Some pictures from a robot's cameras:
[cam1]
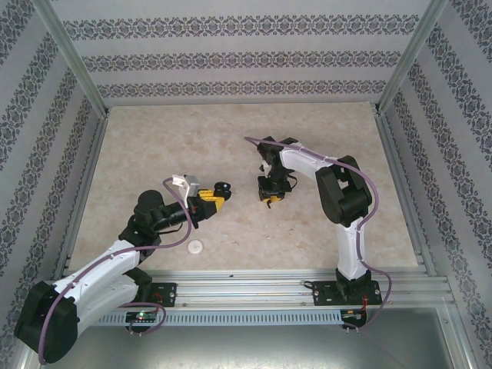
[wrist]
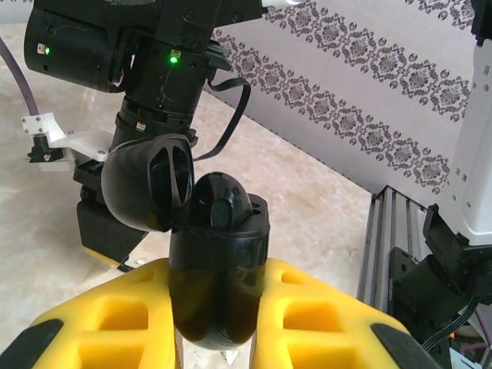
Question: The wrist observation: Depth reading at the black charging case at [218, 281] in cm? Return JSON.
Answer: {"value_cm": 6.9}

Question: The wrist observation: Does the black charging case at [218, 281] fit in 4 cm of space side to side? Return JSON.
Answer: {"value": true}

